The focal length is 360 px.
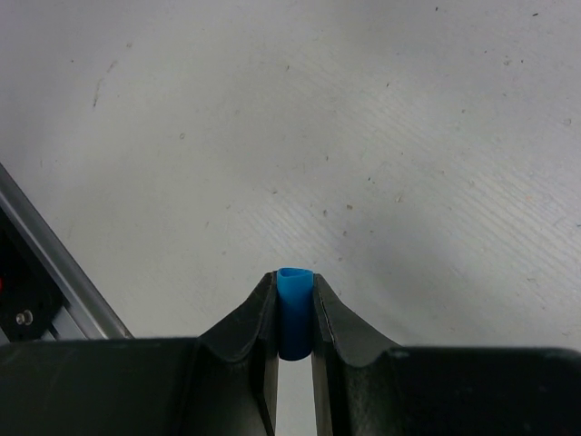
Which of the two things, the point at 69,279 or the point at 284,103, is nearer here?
the point at 284,103

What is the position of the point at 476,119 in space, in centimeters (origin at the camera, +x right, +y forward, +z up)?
(9.5, 18.9, 5.6)

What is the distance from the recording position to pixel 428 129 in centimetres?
19.8

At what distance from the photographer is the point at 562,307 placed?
0.573ft

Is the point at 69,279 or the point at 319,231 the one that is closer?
the point at 319,231

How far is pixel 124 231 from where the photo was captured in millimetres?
280

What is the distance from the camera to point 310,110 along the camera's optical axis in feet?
0.73

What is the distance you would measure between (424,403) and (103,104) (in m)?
0.33

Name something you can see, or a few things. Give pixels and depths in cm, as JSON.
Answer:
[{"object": "blue cap", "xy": [292, 318], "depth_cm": 12.3}]

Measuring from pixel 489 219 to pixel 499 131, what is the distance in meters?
0.05

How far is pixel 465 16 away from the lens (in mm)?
190

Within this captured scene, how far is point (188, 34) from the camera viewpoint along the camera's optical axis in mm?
257

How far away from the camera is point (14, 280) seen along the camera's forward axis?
1.012 ft

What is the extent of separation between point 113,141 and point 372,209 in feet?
0.70

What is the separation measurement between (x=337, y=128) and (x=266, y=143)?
0.05 meters

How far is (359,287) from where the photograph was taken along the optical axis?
0.695ft

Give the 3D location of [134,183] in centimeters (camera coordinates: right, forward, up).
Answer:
(-12.7, 27.6, 3.1)

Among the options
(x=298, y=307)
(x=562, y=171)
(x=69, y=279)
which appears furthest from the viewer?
(x=69, y=279)
